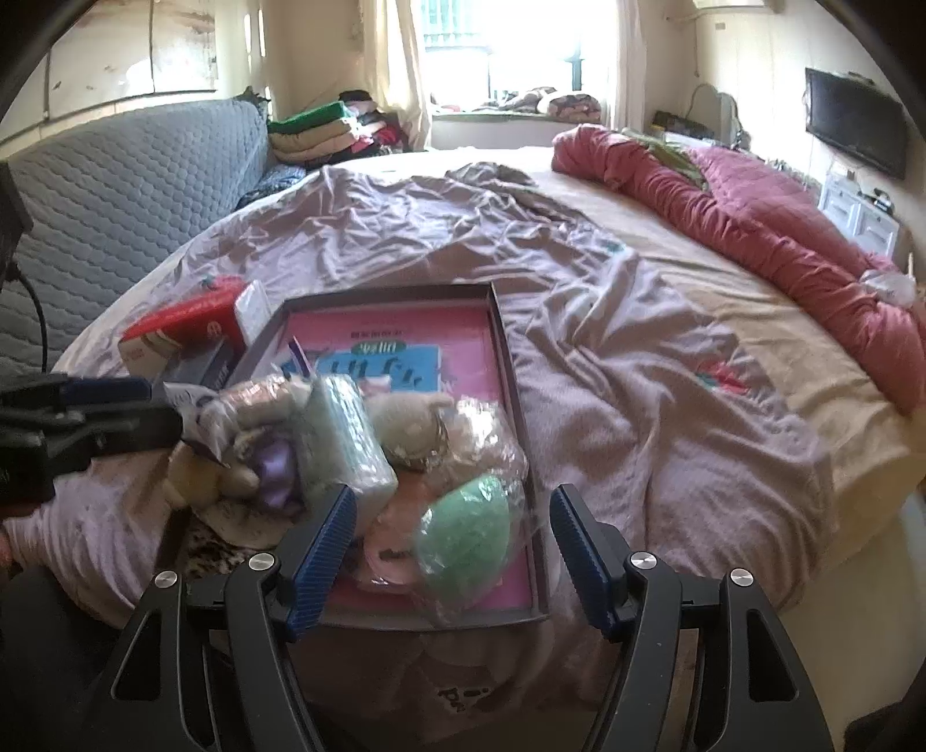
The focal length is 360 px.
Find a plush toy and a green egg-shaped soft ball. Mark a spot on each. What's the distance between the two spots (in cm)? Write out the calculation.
Plush toy: at (406, 424), depth ≈ 19.2 cm
Green egg-shaped soft ball: at (464, 534), depth ≈ 13.8 cm
Difference in the image plane ≈ 5.1 cm
Depth difference = 19.2 - 13.8 = 5.4 cm
Total distance = sqrt(difference in the image plane^2 + depth difference^2) = sqrt(5.1^2 + 5.4^2) = 7.4 cm
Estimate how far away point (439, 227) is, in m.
0.577
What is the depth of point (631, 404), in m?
0.240
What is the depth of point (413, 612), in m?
0.153
